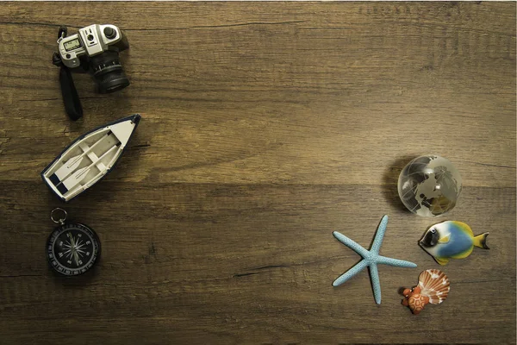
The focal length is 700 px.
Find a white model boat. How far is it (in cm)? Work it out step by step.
Location: (89, 158)
Edge pixels: (51, 189), (140, 116)
Apparent size = √((140 − 51)² + (189 − 116)²) = 115 px
True size ≈ 9.3 cm
Distance from the camera = focal length × true size ÷ apparent size = 700 × 9.3 ÷ 115 = 56.6 cm
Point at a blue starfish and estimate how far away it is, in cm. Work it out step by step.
Location: (370, 260)
Edge pixels: (375, 301), (383, 216)
Apparent size = √((383 − 375)² + (301 − 216)²) = 85 px
True size ≈ 7.2 cm
Distance from the camera = focal length × true size ÷ apparent size = 700 × 7.2 ÷ 85 = 59.3 cm
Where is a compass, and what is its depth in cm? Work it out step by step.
Location: (71, 247)
Edge pixels: (57, 209), (82, 272)
Apparent size = √((82 − 57)² + (272 − 209)²) = 68 px
True size ≈ 5.7 cm
Distance from the camera = focal length × true size ÷ apparent size = 700 × 5.7 ÷ 68 = 58.7 cm
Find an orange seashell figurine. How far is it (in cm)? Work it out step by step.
Location: (426, 291)
Edge pixels: (407, 306), (446, 276)
Apparent size = √((446 − 407)² + (306 − 276)²) = 49 px
True size ≈ 4.3 cm
Distance from the camera = focal length × true size ÷ apparent size = 700 × 4.3 ÷ 49 = 61.4 cm
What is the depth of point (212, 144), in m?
0.595
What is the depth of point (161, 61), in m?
0.588
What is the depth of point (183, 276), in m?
0.602
